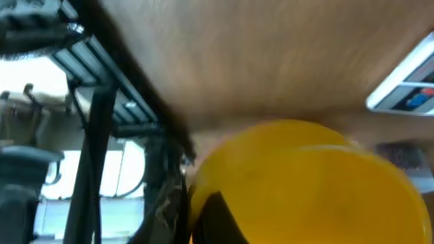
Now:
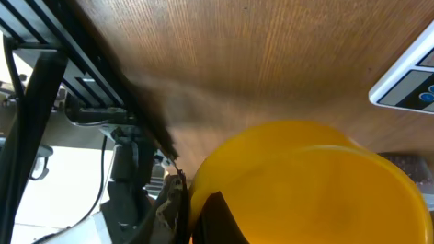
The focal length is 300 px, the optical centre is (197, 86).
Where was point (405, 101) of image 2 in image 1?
[397, 106]
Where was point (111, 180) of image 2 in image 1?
[145, 184]
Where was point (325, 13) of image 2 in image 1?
[328, 48]
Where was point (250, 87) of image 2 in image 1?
[266, 100]
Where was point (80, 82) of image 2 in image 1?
[124, 106]
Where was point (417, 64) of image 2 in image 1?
[403, 81]
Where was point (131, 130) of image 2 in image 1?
[161, 140]
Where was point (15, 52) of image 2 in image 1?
[77, 90]
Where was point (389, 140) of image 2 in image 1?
[386, 134]
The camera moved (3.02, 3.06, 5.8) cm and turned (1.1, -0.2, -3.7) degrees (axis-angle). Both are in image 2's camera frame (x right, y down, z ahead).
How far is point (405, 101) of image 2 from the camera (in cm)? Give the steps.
Same point in image 1: (397, 106)
Lens distortion: small
Corrected for the turn = (397, 106) rotated by (-1.1, 0.2, 3.7) degrees = (397, 125)
Parallax in y = 125 - 101 = 24 px
Pixels from centre = 125 - 86 = 39 px
Depth = (focal length * move down - pixels from centre * move ahead) / parallax = (300 * 3.06 - 39 * 5.8) / 24 = (918 - 226.2) / 24 = 691.8 / 24 = 28.8 cm
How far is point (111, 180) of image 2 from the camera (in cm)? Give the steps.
Same point in image 1: (145, 184)
Lens distortion: small
Corrected for the turn = (145, 184) rotated by (-1.1, 0.2, 3.7) degrees = (139, 187)
Parallax in x = 139 - 111 = 28 px
Pixels from centre = 139 - 197 = -58 px
Depth = (focal length * move right - pixels from centre * move ahead) / parallax = (300 * 3.02 - (-58) * 5.8) / 28 = (906 - (-336.4)) / 28 = 1242.4 / 28 = 44.4 cm
